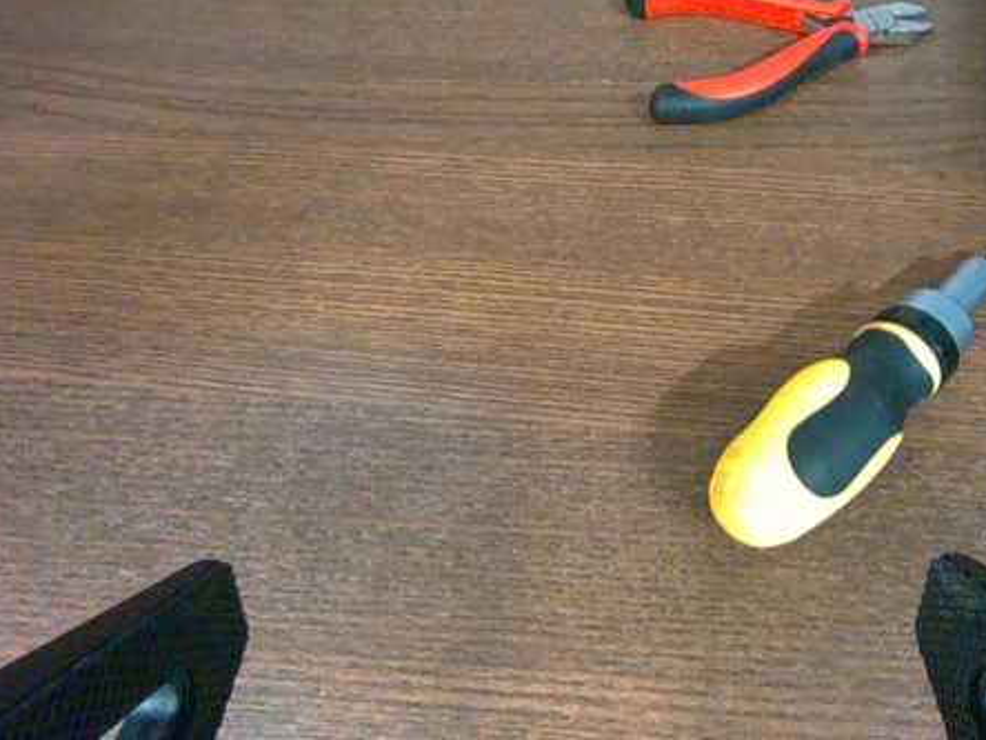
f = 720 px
How far to the side of the end effector does the screwdriver @ (847, 403) lie?
A. 6.2 cm left
B. 6.2 cm right
=> B.
For the hand to aim right at the pliers @ (773, 81), up or down according to its camera?
A. down
B. up
=> B.
How far left or right of the fingertips is the pliers @ (773, 81)?
A. 6.4 cm right
B. 6.4 cm left
=> A.
Report the distance the screwdriver @ (847, 403) lies ahead of the fingertips along the gripper's heading.
A. 3.9 cm
B. 7.4 cm
=> B.
